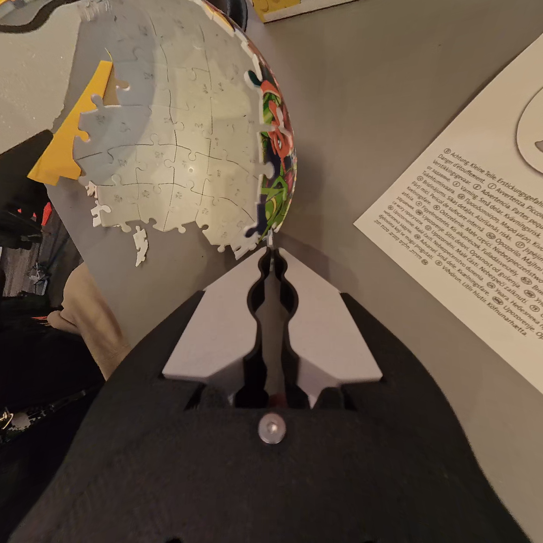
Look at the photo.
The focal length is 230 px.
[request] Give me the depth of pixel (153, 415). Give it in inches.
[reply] approx. 2.2 in
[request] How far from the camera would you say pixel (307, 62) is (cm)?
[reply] approx. 16.0 cm
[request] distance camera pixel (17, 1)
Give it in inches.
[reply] approx. 3.0 in
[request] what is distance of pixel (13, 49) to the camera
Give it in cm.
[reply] approx. 7.3 cm
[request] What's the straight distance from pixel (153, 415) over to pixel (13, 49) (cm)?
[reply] approx. 12.0 cm
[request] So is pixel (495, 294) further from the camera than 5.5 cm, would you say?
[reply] yes
